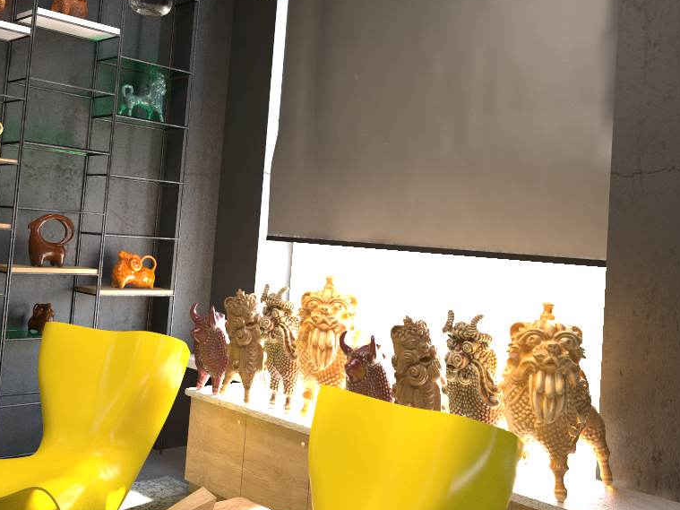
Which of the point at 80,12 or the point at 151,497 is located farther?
the point at 80,12

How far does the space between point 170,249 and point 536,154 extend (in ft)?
7.98

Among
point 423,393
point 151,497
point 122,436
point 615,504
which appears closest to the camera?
point 615,504

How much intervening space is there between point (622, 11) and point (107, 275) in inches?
128

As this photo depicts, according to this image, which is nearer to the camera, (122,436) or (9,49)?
(122,436)

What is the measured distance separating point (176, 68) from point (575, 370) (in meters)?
3.09

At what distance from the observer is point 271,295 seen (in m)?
3.68

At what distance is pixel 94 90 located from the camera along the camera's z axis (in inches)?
171

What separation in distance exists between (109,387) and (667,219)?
2334 mm

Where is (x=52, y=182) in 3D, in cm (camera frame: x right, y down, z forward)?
(-162, -41, 449)

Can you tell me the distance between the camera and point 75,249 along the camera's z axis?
4.63m

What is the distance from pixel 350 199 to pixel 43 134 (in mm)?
1771

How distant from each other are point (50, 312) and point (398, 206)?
195 cm

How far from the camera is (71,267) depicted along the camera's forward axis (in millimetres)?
4464

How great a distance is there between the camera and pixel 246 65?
493cm

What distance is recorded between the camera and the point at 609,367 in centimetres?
296

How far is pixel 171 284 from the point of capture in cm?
488

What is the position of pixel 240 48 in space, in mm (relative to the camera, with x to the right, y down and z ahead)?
(-635, -1313, 4982)

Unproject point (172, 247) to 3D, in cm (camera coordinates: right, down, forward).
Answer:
(-102, -5, 489)

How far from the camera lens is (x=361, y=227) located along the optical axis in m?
4.17

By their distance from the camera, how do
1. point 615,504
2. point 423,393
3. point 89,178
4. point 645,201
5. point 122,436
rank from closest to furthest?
point 615,504
point 645,201
point 423,393
point 122,436
point 89,178

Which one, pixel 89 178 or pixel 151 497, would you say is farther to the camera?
pixel 89 178

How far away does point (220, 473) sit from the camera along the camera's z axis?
12.9 feet
